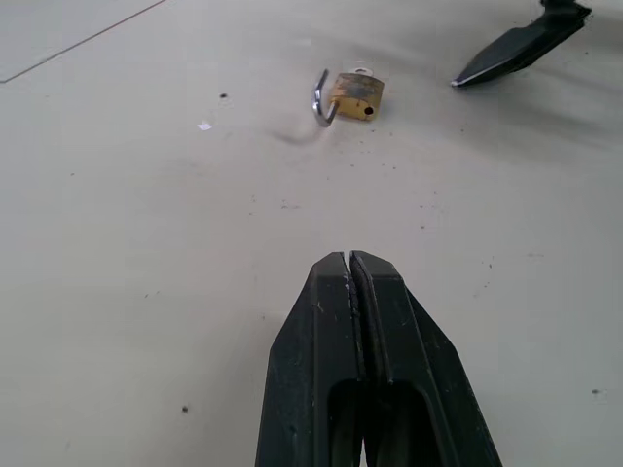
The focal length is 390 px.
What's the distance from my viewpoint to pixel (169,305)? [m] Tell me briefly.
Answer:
Pixel (169,305) sits 0.119 meters from the camera.
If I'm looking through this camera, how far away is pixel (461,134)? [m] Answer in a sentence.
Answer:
In this image, the depth of pixel (461,134) is roughly 0.189 meters.
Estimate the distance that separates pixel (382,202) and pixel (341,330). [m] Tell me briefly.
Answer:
As the crow flies, pixel (382,202) to pixel (341,330) is 0.099 meters.
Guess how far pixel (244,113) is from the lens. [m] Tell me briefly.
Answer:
Pixel (244,113) is at a depth of 0.186 meters.
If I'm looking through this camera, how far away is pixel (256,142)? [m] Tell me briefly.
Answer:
By my estimate, pixel (256,142) is 0.174 meters from the camera.
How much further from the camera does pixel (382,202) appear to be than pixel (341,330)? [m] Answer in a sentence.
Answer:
The difference in camera distance, pixel (382,202) minus pixel (341,330), is 0.091 meters.
